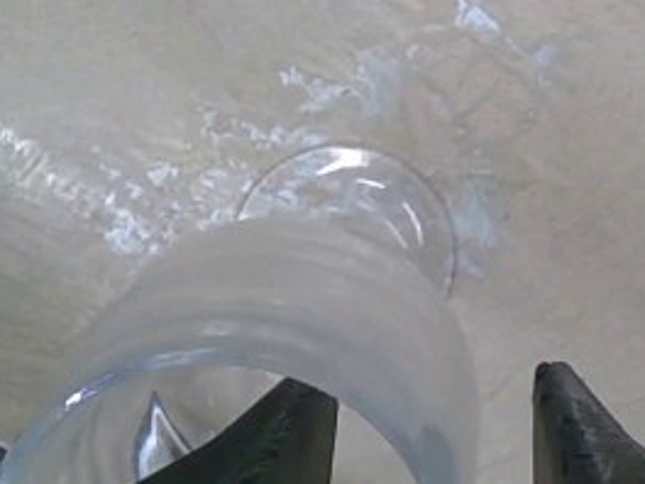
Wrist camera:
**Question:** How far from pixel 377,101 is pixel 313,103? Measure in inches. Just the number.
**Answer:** 0.7

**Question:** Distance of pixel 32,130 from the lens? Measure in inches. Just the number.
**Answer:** 11.7

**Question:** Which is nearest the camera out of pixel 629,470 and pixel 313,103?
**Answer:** pixel 629,470

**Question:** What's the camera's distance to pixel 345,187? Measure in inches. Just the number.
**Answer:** 11.4

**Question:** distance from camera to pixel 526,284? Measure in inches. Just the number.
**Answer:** 11.4

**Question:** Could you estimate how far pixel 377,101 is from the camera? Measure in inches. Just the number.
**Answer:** 11.1

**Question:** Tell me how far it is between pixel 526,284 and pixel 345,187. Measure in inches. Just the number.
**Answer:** 2.5

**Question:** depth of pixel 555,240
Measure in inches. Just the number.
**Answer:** 11.2

